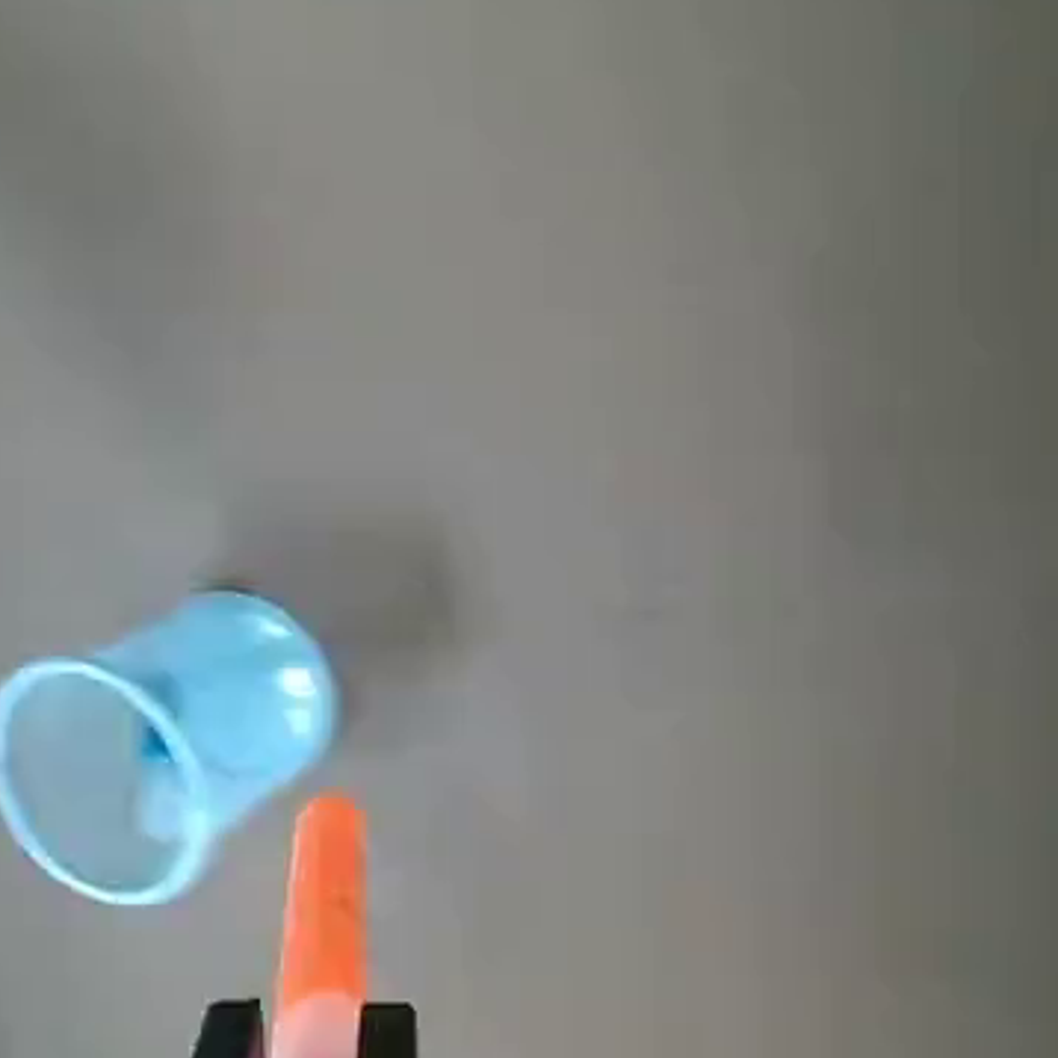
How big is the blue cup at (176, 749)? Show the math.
Real size ≈ 13.0 cm
Edges: (5, 820), (336, 684)
Apparent size = sqrt((336 - 5)^2 + (820 - 684)^2) = 358 px
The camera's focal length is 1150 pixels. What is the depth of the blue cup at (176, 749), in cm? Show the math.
Depth = focal length * real size / apparent size = 1150 * 13.0 / 358 = 41.8 cm
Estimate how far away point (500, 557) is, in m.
0.400
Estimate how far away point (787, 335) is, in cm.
34.0
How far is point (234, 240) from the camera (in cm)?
40.4
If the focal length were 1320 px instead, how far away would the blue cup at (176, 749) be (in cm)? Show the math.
Depth = focal length * real size / apparent size = 1320 * 13.0 / 358 = 47.9 cm
